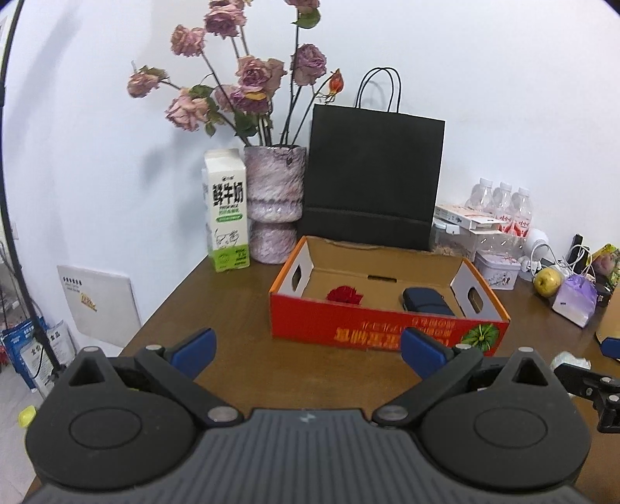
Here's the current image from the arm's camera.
Can you tell me which is farther away, point [142, 335] or the milk carton at [226, 211]?
Answer:
The milk carton at [226, 211] is deeper.
Depth reading at the mottled purple vase at [274, 202]?
Answer:
It's about 52.8cm away.
Which is farther away in this picture, point [372, 267] or point [423, 120]?
Answer:
Point [372, 267] is farther.
point [271, 323] or point [332, 202] nearer to camera
Answer:
The closer one is point [271, 323].
Q: distance between the milk carton at [226, 211] and the black paper bag at [374, 178]?
Answer:
Roughly 27.7cm in a straight line.
How long would a straight line from point [271, 323] to point [332, 202] be?
Answer:
Close to 26.9cm.
What's the depth to the black paper bag at [374, 178]?
Answer:
Roughly 51.1cm.
What's the spatial distance between the mottled purple vase at [274, 202] and point [142, 335]?
Answer:
Around 32.6cm, point to point.
